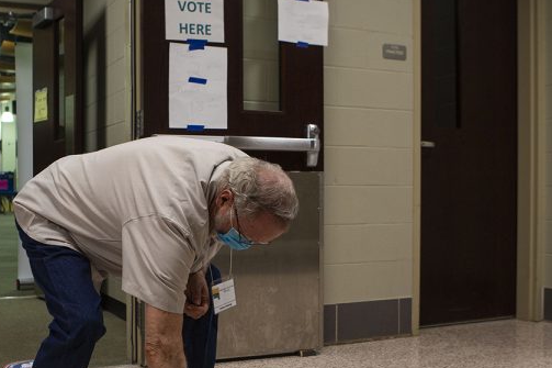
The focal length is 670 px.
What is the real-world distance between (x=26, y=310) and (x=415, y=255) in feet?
7.78

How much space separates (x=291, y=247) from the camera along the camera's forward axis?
2938mm

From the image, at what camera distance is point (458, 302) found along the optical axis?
3.74 metres

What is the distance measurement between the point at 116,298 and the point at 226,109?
1.72 meters

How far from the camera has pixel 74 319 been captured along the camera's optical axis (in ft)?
5.09

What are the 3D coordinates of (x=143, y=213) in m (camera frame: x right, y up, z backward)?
(-0.29, -0.06, -1.42)

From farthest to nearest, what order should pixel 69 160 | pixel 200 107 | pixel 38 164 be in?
pixel 38 164, pixel 200 107, pixel 69 160

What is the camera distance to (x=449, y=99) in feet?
12.4

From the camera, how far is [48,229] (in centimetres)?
165

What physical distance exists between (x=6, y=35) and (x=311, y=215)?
22.9ft

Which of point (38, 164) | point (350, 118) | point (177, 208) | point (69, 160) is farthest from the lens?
point (38, 164)

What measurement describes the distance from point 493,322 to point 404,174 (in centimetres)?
107

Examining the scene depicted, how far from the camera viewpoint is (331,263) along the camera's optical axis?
126 inches

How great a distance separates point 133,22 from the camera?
8.96 ft

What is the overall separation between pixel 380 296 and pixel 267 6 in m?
1.49

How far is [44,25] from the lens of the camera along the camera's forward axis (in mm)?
4604

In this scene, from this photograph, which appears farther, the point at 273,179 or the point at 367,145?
the point at 367,145

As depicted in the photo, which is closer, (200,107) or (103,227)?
(103,227)

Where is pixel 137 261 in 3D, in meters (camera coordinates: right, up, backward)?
(-0.29, -0.16, -1.38)

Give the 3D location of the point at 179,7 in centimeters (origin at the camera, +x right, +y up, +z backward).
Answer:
(-40, 72, -275)

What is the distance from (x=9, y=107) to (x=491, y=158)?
1734 centimetres

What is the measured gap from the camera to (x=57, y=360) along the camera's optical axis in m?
1.57

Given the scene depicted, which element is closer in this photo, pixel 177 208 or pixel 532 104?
pixel 177 208
